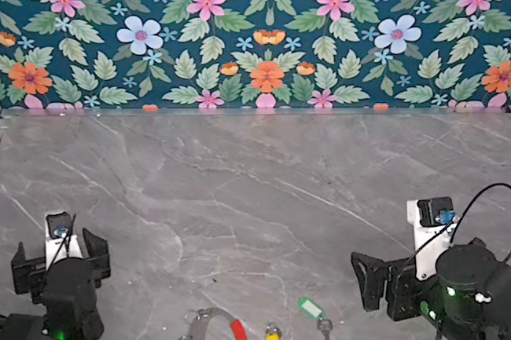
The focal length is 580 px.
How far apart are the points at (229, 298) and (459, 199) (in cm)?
48.2
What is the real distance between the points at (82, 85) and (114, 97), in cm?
7.1
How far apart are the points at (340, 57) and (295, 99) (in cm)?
13.6
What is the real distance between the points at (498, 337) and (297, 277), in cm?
47.9
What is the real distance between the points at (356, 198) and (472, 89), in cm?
38.3
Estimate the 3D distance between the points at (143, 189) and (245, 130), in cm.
25.3
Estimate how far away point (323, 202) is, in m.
1.088
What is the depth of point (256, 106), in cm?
126.5
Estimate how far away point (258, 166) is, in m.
1.139
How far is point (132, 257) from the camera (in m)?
1.021
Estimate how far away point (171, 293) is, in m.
0.980
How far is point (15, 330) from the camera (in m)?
0.512
